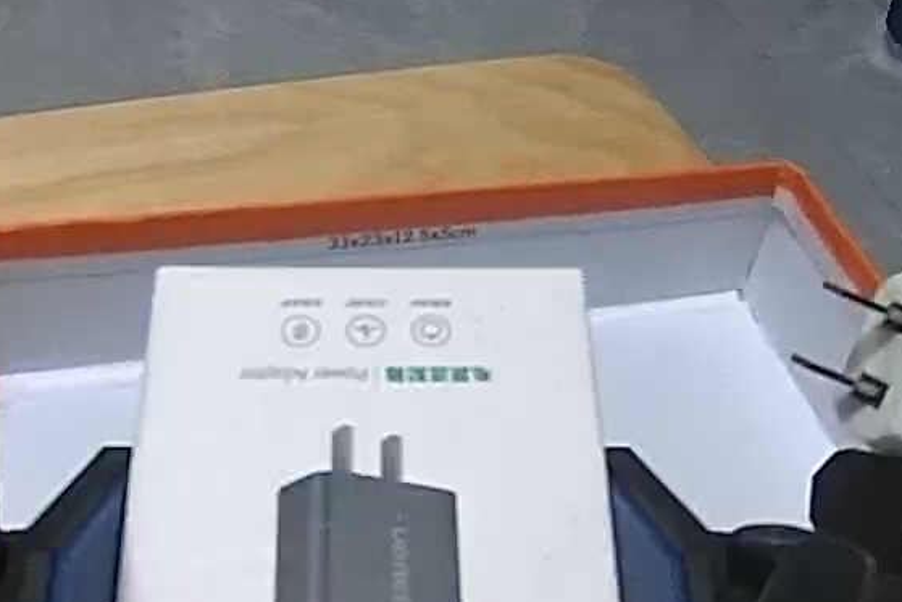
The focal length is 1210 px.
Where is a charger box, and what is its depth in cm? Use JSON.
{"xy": [373, 539], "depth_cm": 12.5}
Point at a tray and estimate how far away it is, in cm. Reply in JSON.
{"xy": [373, 217], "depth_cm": 30.7}
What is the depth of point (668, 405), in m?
0.324
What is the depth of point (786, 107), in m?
1.167
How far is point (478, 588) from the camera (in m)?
0.121
